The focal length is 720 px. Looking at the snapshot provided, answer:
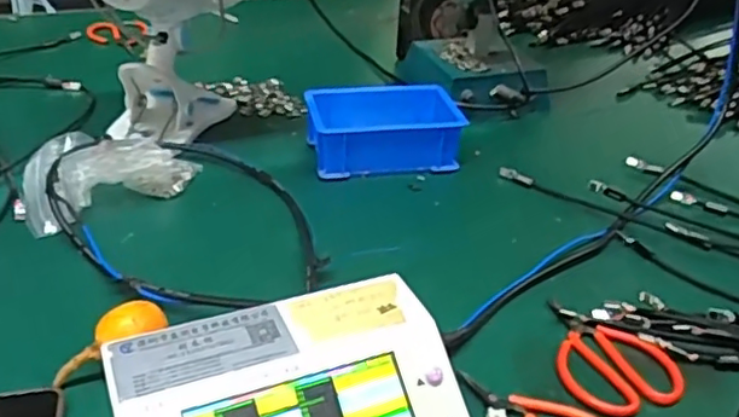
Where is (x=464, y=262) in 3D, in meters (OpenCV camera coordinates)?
(0.076, 0.044, 0.574)

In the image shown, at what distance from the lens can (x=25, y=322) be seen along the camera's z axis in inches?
19.84

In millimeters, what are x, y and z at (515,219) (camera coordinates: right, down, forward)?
(127, 10, 626)

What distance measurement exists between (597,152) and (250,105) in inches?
14.99

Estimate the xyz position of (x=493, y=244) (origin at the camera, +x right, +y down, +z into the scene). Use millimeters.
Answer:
(103, 30, 596)

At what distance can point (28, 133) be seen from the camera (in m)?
0.73

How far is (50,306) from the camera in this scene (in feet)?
1.70

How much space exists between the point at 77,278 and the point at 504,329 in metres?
0.32

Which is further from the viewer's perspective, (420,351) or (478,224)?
(478,224)

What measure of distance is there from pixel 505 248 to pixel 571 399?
0.555 ft

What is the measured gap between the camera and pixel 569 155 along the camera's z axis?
2.495 feet

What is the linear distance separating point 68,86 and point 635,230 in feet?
2.05

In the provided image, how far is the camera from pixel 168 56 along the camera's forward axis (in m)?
0.71

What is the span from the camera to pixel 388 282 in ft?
1.35

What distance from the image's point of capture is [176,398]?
337 mm

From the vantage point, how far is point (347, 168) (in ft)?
2.20

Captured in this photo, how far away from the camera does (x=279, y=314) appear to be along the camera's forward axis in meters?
0.39

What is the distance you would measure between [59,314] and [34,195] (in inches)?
5.62

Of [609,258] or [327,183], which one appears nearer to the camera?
[609,258]

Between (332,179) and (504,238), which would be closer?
(504,238)

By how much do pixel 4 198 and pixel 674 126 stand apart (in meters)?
0.69

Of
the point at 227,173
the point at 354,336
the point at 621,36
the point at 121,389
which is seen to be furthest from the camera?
the point at 621,36

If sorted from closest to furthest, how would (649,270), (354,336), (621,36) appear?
(354,336), (649,270), (621,36)
